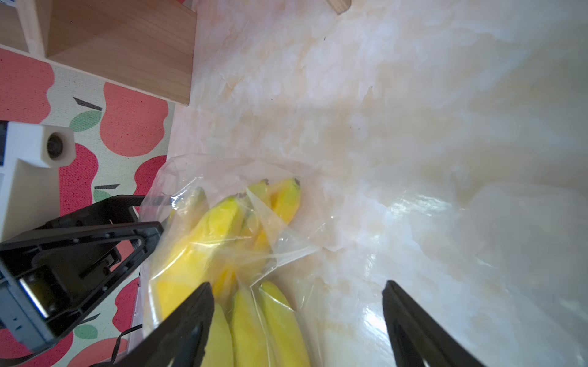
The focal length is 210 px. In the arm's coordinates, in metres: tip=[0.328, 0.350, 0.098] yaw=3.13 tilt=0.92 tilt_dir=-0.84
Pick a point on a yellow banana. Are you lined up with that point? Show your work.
Yellow banana: pixel (203, 239)
Spot straight below the gripper: (368, 264)
Gap right in the image ≈ -0.104 m
Gap up in the image ≈ 0.016 m
Image right, in the arm's axes = (cos(yaw), sin(yaw)) = (cos(3.13), sin(3.13)) = (-1.000, 0.012)
Image up, in the arm's axes = (-sin(yaw), cos(yaw)) = (-0.012, -1.000)
Move = gap right × image right + gap up × image up = -0.104 × (-1.000, 0.012) + 0.016 × (-0.012, -1.000) = (0.104, -0.017) m
New position = tip + move = (0.328, 0.350) + (0.104, -0.017) = (0.432, 0.333) m
Distance to move = √(0.104² + (-0.017)²) = 0.105 m
Lined up (within 0.02 m)? 0.105 ≥ 0.02, so no
